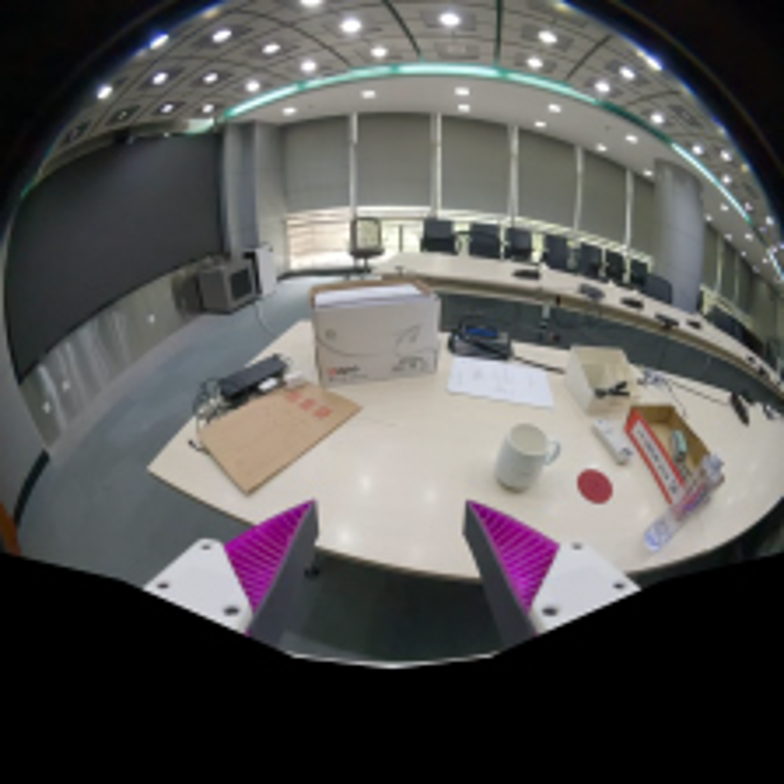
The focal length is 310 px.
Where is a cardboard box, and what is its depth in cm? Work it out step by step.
Position in the image: (365, 330)
Endpoints: (317, 336), (439, 324)
Span in the image = sqrt((439 - 317)^2 + (336 - 324)^2) = 123 px
Real span ≈ 30.8 cm
Depth = focal length * real span / span in the image = 310 * 30.8 / 123 = 77.6 cm
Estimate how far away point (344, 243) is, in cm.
488.9
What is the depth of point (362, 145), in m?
3.84
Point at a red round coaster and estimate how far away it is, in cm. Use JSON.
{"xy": [593, 484], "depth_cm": 51.1}
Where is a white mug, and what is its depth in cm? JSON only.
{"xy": [523, 467], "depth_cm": 48.1}
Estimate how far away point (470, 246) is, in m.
4.39
